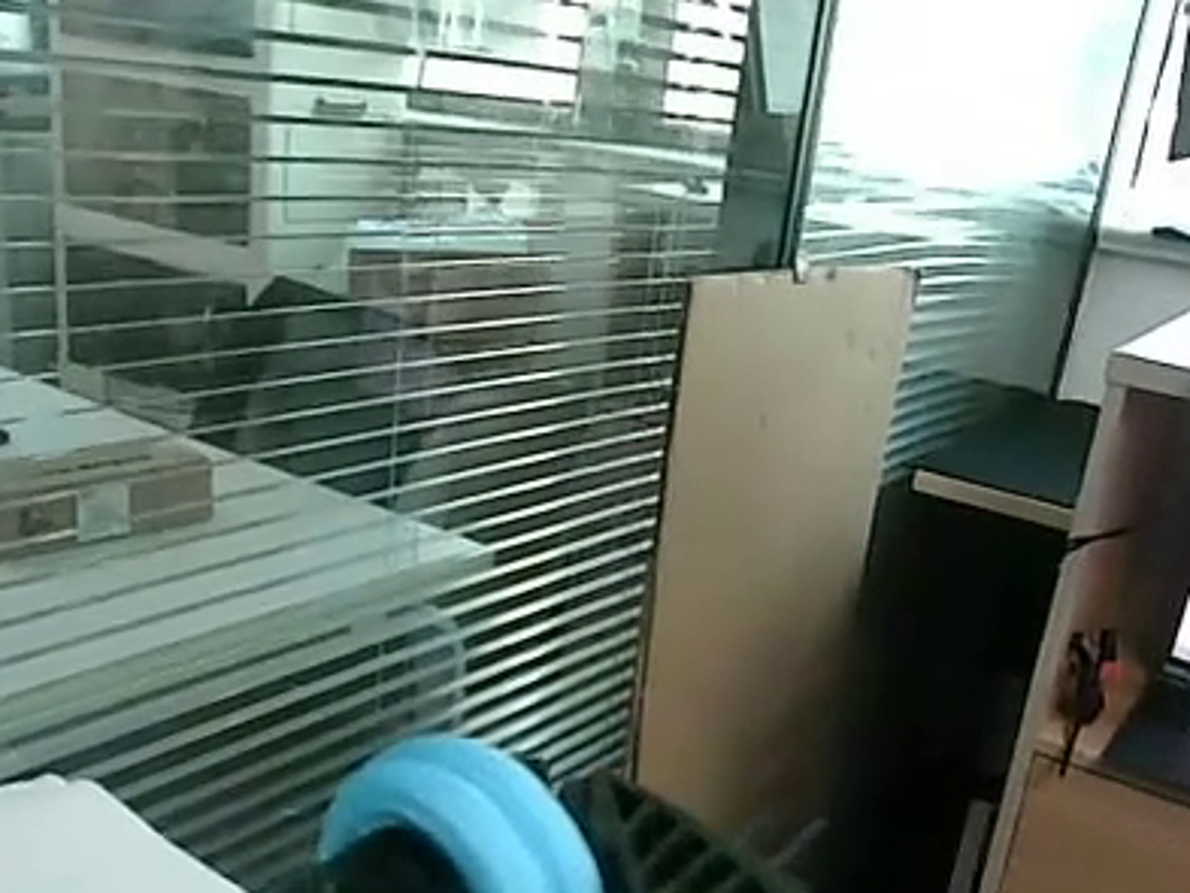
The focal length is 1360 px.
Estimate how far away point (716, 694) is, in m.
1.512
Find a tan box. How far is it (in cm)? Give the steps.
Location: (4, 504)
Endpoints: (69, 455), (80, 542)
Span in pixels = √((80 - 69)² + (542 - 455)²) = 88 px
True span ≈ 5.2 cm
Depth = focal length × true span / span in pixels = 1360 × 5.2 / 88 = 80.4 cm
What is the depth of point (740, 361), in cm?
135.9
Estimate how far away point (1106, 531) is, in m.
1.374
